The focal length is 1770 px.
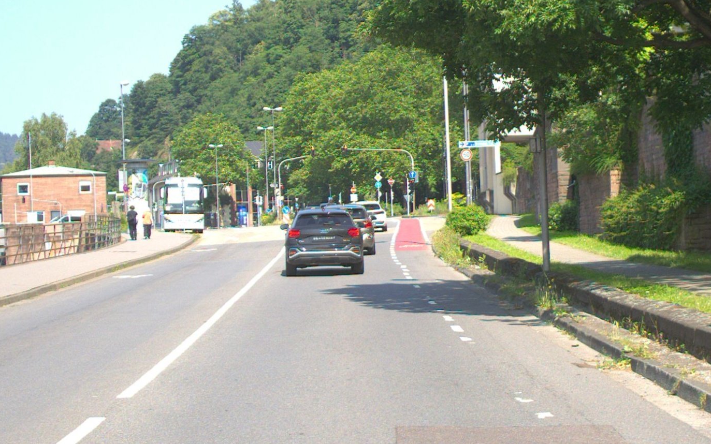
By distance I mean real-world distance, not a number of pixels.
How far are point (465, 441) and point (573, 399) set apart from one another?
2823 millimetres

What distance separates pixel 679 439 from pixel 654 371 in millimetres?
4397

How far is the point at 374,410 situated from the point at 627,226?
3403cm

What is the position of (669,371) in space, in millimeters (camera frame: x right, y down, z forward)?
(2761, 1311, 15606)

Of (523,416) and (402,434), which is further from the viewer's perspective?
(523,416)

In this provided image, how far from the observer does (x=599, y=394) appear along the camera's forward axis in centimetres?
1467

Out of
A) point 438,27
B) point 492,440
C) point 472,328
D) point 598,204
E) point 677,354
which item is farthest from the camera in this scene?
point 598,204

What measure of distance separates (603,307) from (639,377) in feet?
24.6

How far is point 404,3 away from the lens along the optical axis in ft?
90.8

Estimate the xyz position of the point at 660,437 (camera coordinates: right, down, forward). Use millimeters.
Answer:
(2029, 1424, 11798)

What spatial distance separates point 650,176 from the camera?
48.4m

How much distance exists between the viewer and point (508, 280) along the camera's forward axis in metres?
33.0

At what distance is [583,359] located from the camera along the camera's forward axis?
1801 cm

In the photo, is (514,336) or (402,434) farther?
(514,336)

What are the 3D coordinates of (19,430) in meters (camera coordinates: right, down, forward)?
(-2.39, 1.48, 12.65)

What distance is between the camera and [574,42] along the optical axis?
26.6m

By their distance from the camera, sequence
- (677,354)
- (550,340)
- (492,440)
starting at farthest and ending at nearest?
1. (550,340)
2. (677,354)
3. (492,440)

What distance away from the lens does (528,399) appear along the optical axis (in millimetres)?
14441

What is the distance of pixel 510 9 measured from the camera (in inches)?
897

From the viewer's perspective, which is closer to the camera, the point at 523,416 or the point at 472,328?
the point at 523,416

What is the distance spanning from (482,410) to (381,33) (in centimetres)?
1529

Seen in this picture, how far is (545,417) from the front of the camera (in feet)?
42.8

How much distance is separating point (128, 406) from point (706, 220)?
25953 millimetres
